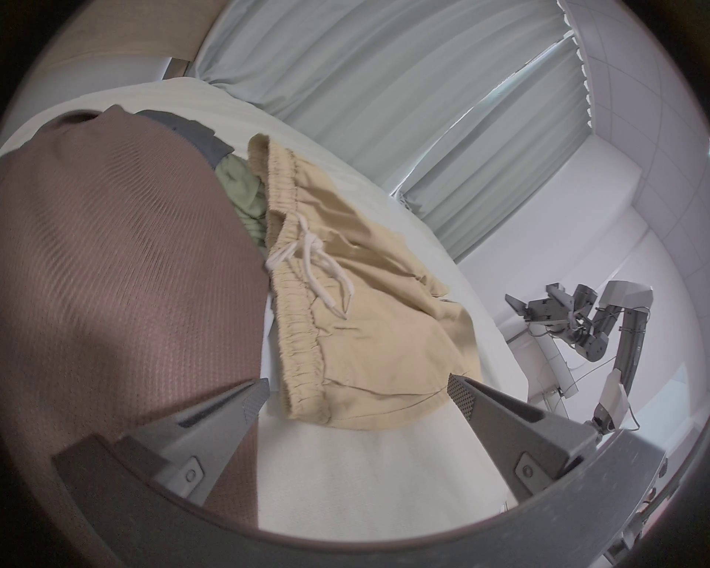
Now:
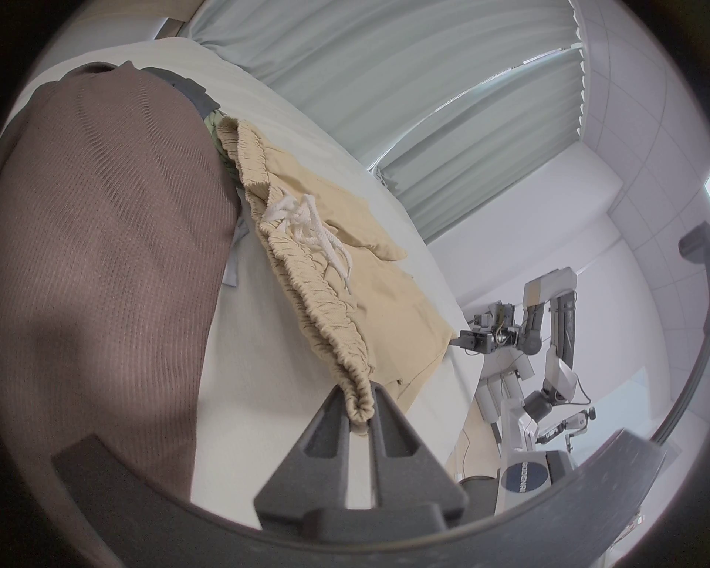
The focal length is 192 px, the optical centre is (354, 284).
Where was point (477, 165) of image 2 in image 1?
[499, 176]
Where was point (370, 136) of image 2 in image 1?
[389, 161]
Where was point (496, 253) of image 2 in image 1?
[529, 265]
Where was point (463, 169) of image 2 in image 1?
[486, 182]
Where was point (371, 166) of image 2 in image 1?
[393, 191]
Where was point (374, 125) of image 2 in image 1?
[392, 150]
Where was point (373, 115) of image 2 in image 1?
[390, 139]
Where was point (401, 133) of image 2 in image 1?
[420, 155]
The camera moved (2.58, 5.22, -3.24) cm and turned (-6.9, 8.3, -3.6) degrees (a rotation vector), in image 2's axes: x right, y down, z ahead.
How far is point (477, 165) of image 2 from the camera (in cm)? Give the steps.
Same point in image 1: (499, 176)
Lens distortion: too large to triangulate
Depth by eye ≈ 141.1 cm
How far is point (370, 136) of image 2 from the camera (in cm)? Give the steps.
Same point in image 1: (389, 161)
Lens distortion: too large to triangulate
Depth by eye ≈ 108.0 cm
